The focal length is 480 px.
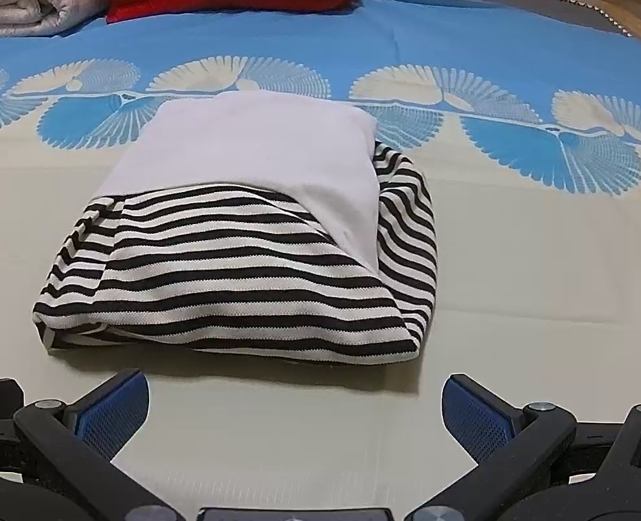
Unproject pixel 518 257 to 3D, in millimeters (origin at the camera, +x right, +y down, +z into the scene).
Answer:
(180, -3, 419)

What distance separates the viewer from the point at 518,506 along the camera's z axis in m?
0.058

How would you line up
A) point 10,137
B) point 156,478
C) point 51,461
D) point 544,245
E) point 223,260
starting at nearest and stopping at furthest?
point 51,461 → point 156,478 → point 223,260 → point 544,245 → point 10,137

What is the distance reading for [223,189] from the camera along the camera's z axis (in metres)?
0.354

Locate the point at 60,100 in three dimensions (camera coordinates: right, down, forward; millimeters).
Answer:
(-407, -255, 667)

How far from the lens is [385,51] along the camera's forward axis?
793 mm

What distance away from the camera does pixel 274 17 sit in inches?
36.59

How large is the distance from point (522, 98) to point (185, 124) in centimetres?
51.2

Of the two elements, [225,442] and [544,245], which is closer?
[225,442]

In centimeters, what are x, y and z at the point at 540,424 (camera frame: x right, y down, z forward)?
(4.3, 3.1, 8.5)

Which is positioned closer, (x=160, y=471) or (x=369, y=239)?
(x=160, y=471)

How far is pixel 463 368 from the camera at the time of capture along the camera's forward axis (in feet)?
1.091

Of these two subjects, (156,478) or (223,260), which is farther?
(223,260)

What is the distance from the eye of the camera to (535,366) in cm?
33.2

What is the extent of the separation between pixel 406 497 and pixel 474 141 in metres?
0.443

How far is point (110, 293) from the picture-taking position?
0.299 m

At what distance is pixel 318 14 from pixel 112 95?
50.1 centimetres

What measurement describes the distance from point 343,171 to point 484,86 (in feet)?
1.470

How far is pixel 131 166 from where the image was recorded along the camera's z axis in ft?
1.309

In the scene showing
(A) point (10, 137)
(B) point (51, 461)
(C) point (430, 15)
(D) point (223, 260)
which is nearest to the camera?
(B) point (51, 461)

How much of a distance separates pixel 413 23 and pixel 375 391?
2.778ft

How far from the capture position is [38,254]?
0.414 meters

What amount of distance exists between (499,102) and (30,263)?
25.09 inches
